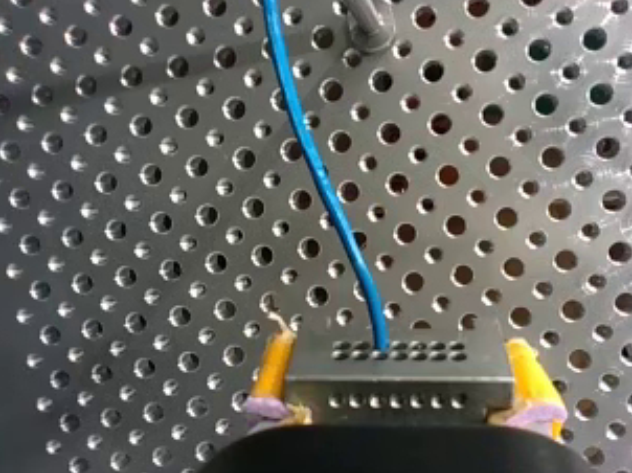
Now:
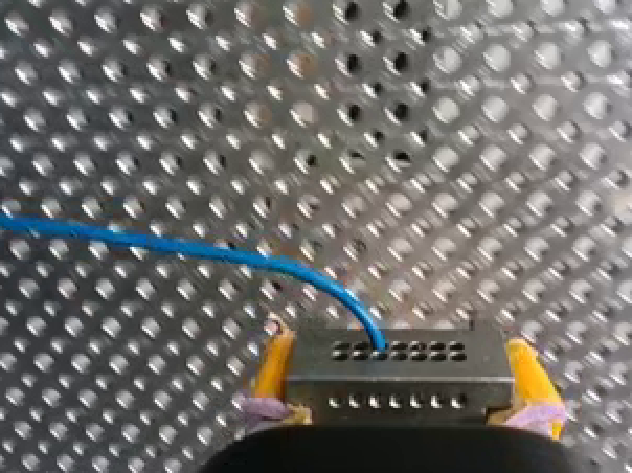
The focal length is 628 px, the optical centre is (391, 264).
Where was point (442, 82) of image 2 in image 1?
out of view
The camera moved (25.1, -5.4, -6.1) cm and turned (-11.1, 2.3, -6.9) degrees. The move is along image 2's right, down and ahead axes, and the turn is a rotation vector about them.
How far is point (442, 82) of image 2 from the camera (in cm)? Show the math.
Match in image 1: out of view, so can't triangulate
Depth: about 25.1 cm
